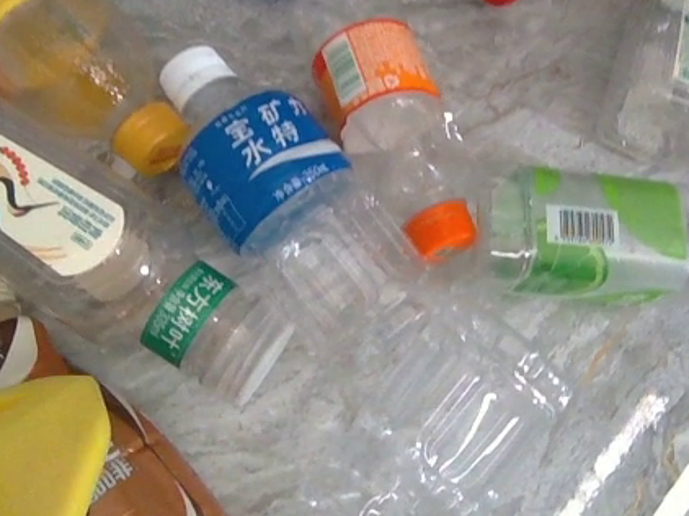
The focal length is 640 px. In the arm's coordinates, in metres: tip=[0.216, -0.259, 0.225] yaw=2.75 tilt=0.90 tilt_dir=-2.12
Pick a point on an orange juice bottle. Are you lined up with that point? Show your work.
Orange juice bottle: at (35, 28)
Spot straight below the gripper: (328, 453)
Offset right in the picture ≈ -0.134 m
Offset up in the picture ≈ 0.158 m
Picture right, in the arm's axes = (cos(yaw), sin(yaw)) = (cos(2.75), sin(2.75)) = (-0.924, 0.382)
Picture up, in the arm's axes = (-sin(yaw), cos(yaw)) = (-0.382, -0.924)
Move = offset right * picture right + offset up * picture up = -0.134 * (-0.924, 0.382) + 0.158 * (-0.382, -0.924) = (0.063, -0.197) m
Goal = tip + move = (0.216, -0.259) + (0.063, -0.197) = (0.279, -0.456) m
Distance to move = sqrt(0.063^2 + (-0.197)^2) = 0.207 m
Lined up (within 0.02 m)? 0.207 >= 0.02, so no
